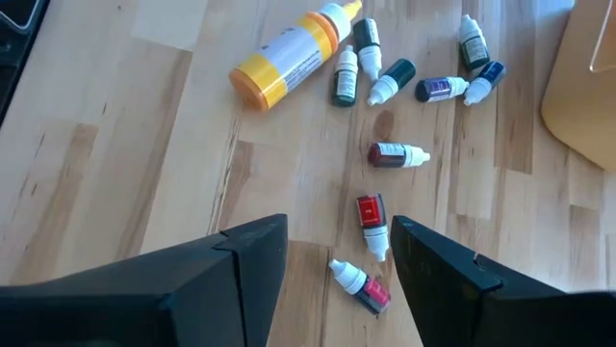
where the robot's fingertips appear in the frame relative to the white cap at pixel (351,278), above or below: above
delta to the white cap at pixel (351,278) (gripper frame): right by 0.016 m, down by 0.086 m and forward by 0.080 m
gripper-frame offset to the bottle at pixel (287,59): left by 0.028 m, up by 0.055 m and forward by 0.126 m
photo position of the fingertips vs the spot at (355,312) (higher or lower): higher
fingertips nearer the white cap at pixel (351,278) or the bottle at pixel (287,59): white cap
